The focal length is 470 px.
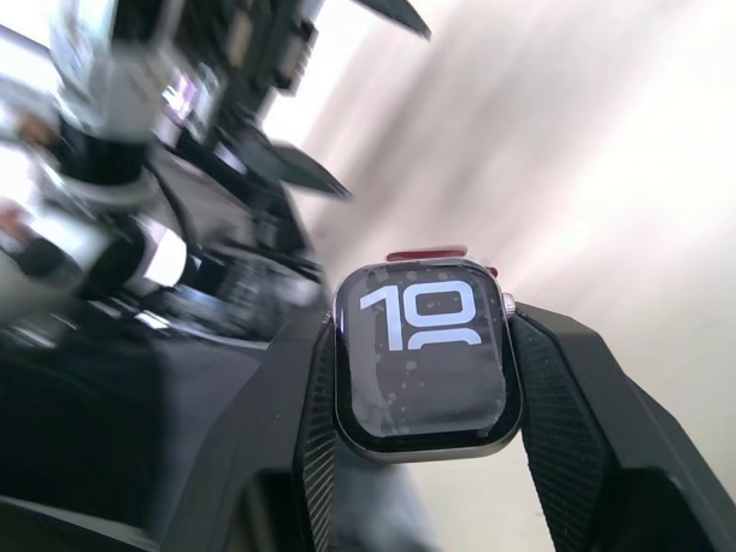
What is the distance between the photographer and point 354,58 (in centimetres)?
43.7

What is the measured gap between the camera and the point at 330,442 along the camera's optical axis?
80 millimetres

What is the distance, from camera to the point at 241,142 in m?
0.226

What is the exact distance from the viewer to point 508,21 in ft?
0.898

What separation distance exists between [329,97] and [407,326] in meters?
0.407

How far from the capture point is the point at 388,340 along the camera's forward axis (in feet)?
0.294

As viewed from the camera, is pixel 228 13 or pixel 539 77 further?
pixel 539 77

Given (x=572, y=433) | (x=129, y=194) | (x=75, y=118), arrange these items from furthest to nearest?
1. (x=129, y=194)
2. (x=75, y=118)
3. (x=572, y=433)

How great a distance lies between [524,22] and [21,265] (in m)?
0.322

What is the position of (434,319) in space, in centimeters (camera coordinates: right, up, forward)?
(1.3, -0.8, 9.0)

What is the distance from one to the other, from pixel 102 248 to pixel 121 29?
165 millimetres

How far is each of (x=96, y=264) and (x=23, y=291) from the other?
42 millimetres

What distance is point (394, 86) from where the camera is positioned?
35.6 centimetres

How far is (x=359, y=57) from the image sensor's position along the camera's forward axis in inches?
16.85

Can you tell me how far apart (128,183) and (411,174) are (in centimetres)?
17.4

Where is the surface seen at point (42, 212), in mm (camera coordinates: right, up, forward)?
(-199, 39, 287)

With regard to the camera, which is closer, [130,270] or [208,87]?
[208,87]

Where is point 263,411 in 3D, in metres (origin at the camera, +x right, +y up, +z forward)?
(-0.014, -0.019, 0.065)

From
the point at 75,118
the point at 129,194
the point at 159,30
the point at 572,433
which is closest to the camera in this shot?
the point at 572,433

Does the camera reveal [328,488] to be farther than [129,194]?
No

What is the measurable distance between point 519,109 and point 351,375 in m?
0.203

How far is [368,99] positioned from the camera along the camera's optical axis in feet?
1.259

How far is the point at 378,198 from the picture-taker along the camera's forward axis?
1.049 feet
